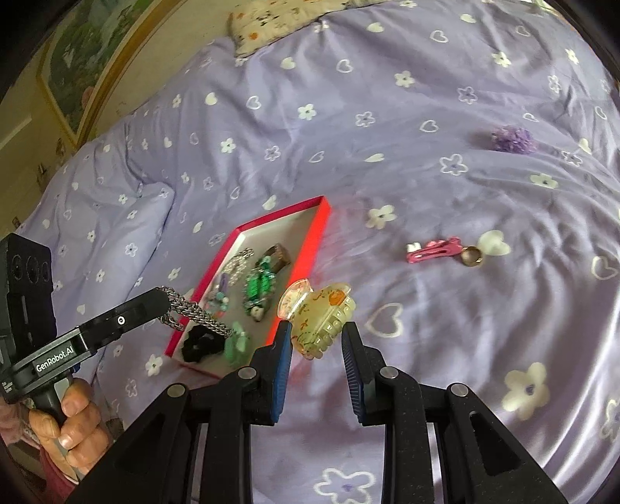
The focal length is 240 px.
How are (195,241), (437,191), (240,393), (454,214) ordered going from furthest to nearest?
(195,241), (437,191), (454,214), (240,393)

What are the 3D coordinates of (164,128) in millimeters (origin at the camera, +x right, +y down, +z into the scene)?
(-491, -447, 567)

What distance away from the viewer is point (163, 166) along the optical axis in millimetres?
683

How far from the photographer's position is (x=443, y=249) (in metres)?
0.215

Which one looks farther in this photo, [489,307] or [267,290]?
[267,290]

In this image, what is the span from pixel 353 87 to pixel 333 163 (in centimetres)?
21.5

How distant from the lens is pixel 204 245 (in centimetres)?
51.5

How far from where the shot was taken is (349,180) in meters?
0.382

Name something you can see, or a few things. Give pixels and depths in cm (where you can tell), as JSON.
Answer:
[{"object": "tray", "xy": [305, 252], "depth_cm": 28.7}, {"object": "purple scrunchie", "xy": [513, 140]}, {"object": "pink hair clip", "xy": [433, 250], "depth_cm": 22.0}, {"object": "purple bedspread", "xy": [426, 116], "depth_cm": 37.8}, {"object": "gold ring", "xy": [470, 255]}, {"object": "chain", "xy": [193, 314]}]

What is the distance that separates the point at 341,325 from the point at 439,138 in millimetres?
397

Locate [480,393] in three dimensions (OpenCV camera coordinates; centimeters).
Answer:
(11.5, 8.9, 11.8)

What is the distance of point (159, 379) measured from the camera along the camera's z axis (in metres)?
0.284

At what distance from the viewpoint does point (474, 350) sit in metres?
0.144

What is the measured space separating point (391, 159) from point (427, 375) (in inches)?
13.23

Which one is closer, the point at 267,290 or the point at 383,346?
the point at 383,346

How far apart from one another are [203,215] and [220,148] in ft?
0.649

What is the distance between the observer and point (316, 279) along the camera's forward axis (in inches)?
11.11

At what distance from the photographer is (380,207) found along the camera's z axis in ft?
1.016
